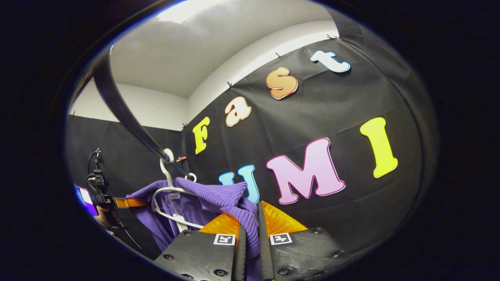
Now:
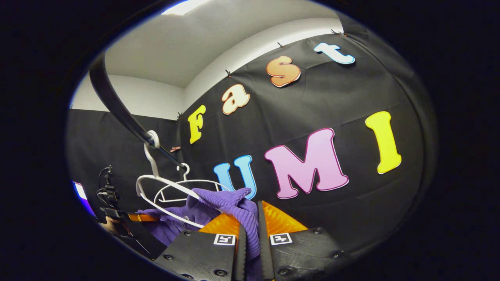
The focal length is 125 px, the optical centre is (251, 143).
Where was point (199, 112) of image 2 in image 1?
[203, 124]
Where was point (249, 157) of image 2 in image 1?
[252, 167]
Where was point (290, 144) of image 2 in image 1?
[289, 153]
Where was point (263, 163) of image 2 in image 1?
[265, 172]
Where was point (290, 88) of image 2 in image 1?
[288, 100]
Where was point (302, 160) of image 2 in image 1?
[301, 169]
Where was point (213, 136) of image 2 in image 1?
[217, 147]
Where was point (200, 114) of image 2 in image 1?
[205, 126]
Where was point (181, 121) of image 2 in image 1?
[185, 132]
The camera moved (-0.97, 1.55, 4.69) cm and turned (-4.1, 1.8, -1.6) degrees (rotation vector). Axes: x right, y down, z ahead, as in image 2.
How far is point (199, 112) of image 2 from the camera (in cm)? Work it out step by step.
Same point in image 1: (203, 124)
Lens distortion: too large to triangulate
Depth: about 102.2 cm
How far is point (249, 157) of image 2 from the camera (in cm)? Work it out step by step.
Same point in image 1: (252, 167)
Lens distortion: small
Without the rotation = (252, 167) rotated by (4.1, -1.8, 1.6) degrees = (248, 158)
Disparity in x = 248 - 249 = -1 px, too small to triangulate
Depth: about 65.8 cm
